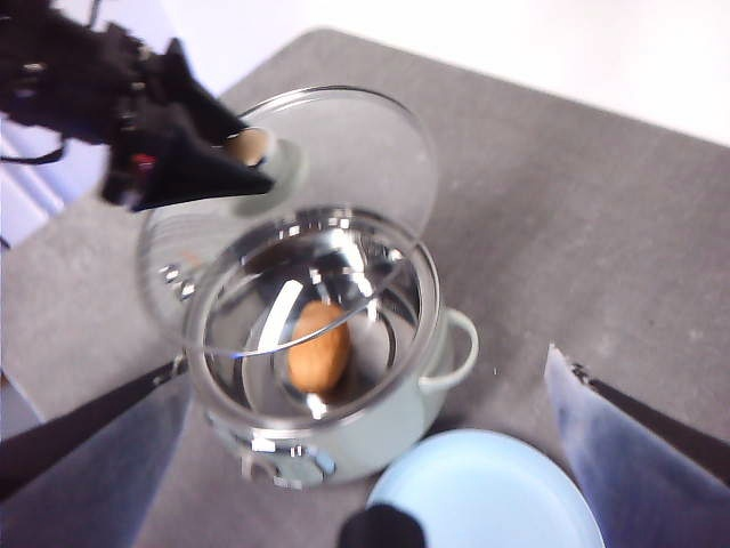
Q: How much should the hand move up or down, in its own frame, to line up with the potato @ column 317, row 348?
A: Down by 161mm.
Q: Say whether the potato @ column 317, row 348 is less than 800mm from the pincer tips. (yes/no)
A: Yes.
